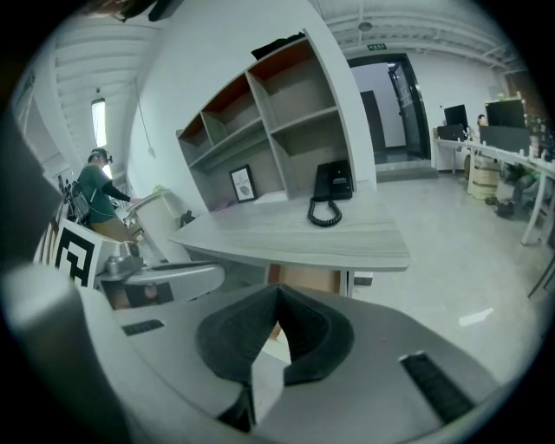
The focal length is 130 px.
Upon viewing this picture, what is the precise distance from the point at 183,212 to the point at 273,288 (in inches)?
66.00

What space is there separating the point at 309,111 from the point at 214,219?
0.653 m

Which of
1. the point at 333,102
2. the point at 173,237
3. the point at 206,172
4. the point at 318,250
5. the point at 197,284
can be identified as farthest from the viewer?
the point at 206,172

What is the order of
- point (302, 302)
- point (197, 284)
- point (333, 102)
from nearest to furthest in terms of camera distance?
point (302, 302) → point (197, 284) → point (333, 102)

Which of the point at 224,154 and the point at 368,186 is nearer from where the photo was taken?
the point at 368,186

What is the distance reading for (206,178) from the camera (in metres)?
0.813

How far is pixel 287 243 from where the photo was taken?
0.267 meters

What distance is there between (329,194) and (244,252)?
287mm

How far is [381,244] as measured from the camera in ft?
0.573

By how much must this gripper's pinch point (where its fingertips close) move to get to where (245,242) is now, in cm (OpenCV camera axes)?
(-7.6, 1.2, 21.7)

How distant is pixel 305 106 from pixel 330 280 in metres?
0.610

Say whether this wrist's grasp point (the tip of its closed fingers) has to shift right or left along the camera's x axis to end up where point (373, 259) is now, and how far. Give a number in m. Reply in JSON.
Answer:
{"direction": "right", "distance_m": 0.146}

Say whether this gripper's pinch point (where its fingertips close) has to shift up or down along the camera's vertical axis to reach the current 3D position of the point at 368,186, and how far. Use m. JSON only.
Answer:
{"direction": "up", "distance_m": 0.160}

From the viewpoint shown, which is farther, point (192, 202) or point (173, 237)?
point (192, 202)

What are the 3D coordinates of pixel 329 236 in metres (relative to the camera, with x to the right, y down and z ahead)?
(0.100, 0.038, 0.243)

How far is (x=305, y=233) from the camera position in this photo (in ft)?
0.911

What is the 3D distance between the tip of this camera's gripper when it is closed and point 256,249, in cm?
18.3

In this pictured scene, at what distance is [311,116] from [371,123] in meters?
3.940

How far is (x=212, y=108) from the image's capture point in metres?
0.494

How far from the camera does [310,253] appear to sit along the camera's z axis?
0.720ft

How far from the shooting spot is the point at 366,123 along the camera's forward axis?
36.4cm

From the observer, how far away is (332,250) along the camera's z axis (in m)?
0.208

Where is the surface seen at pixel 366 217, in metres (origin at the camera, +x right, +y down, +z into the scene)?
(0.193, 0.000, 0.252)

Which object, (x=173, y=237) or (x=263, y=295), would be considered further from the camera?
(x=173, y=237)

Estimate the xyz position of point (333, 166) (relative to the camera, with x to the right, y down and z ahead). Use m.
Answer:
(0.205, -0.187, 0.443)

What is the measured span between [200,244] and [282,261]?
0.325 metres

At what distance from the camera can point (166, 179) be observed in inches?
46.51
